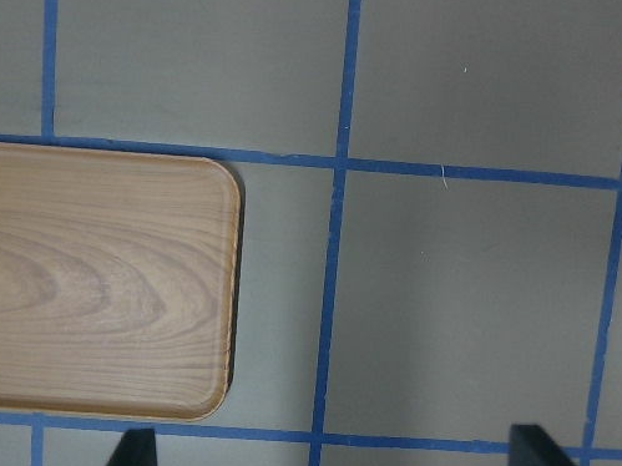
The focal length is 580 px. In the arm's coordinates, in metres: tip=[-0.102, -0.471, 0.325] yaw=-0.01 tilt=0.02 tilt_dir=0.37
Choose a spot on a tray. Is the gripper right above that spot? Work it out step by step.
Tray: pixel (57, 283)
Going straight down, the gripper lands at: (291, 262)
Gap right in the picture ≈ -0.198 m
Gap up in the picture ≈ -0.015 m
Picture right, in the arm's axes = (cos(yaw), sin(yaw)) = (cos(-0.01), sin(-0.01)) = (1.000, -0.010)
Picture up, in the arm's axes = (-sin(yaw), cos(yaw)) = (0.010, 1.000)
Move = gap right × picture right + gap up × picture up = -0.198 × (1.000, -0.010) + (-0.015) × (0.010, 1.000) = (-0.198, -0.013) m
New position = tip + move = (-0.102, -0.471) + (-0.198, -0.013) = (-0.300, -0.484) m
Distance to move = √((-0.198)² + (-0.013)²) = 0.198 m
Lined up (within 0.02 m)? 0.198 ≥ 0.02, so no
